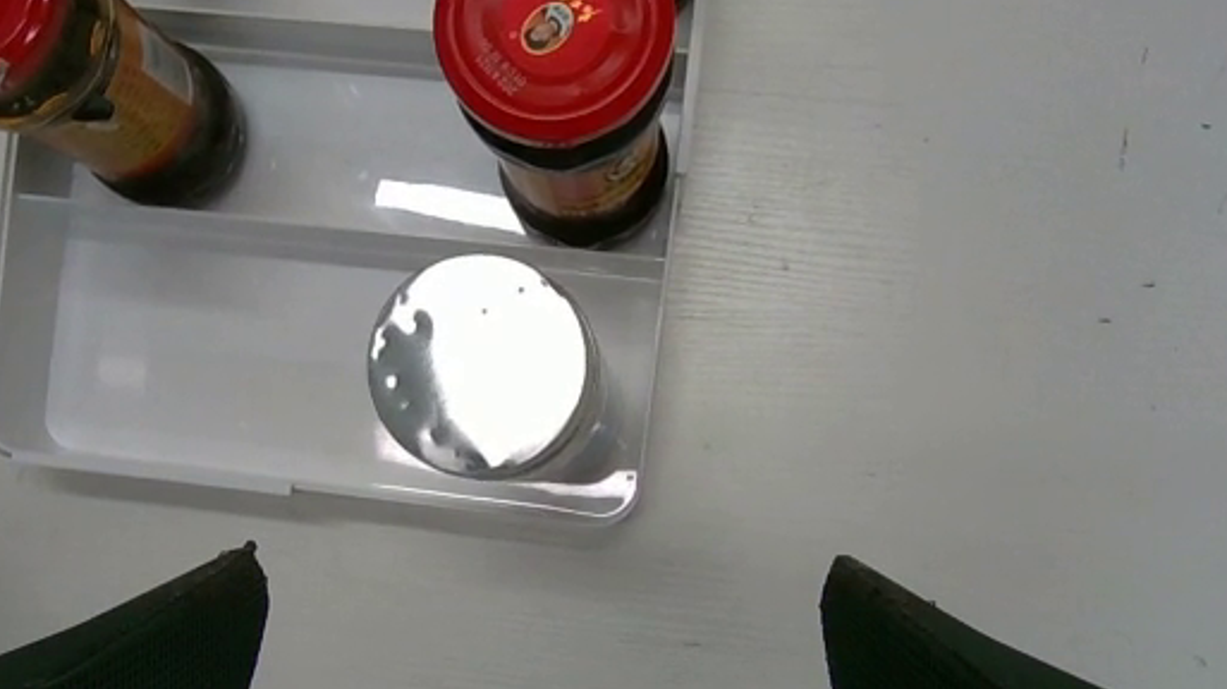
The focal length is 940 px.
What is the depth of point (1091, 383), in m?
0.370
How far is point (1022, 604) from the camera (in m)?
0.371
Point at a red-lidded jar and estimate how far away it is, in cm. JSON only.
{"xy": [556, 5], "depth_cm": 25.2}
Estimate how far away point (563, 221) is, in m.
0.347
